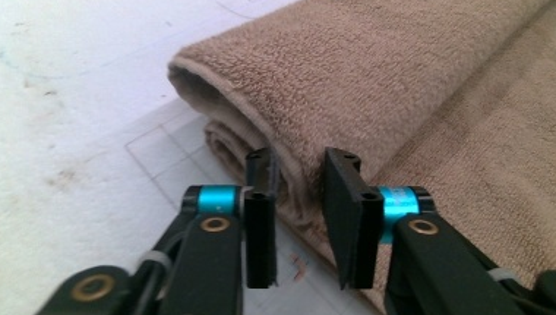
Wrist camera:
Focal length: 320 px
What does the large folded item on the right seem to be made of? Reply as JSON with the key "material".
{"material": "terry cloth fabric"}

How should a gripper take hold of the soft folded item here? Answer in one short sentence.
Pinch the folded edge gently between both fingers, taking in all the layers so it doesn't unfold.

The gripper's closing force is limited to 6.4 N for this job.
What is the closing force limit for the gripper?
6.4 N

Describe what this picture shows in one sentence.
Two black gripper fingers with shiny blue parts are at the edge of a folded brown towel lying on a whitish surface with some grid lines.

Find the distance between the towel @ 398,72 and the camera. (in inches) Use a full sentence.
The depth at the towel @ 398,72 is 5.2 inches.

